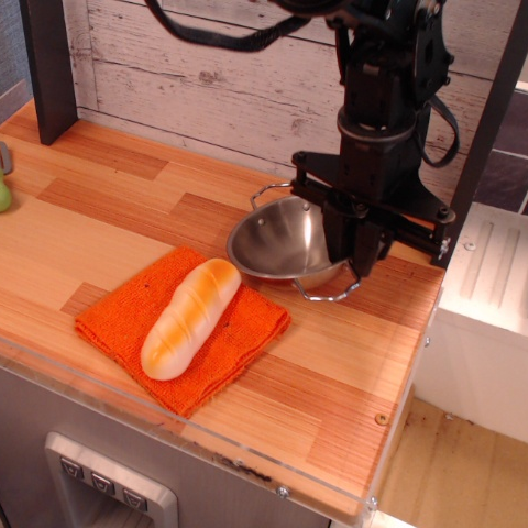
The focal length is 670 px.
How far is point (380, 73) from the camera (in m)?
0.324
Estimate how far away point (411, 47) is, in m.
0.335
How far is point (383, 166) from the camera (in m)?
0.359
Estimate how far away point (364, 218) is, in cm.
40.0
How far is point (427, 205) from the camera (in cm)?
37.0
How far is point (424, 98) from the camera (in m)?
0.335
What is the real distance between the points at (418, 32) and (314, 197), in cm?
13.9
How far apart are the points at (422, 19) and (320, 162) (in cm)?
12.3
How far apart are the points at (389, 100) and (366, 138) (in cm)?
2.2
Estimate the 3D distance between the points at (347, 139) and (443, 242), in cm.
8.4
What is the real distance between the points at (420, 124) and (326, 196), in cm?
7.0
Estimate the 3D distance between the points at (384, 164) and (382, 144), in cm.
1.7
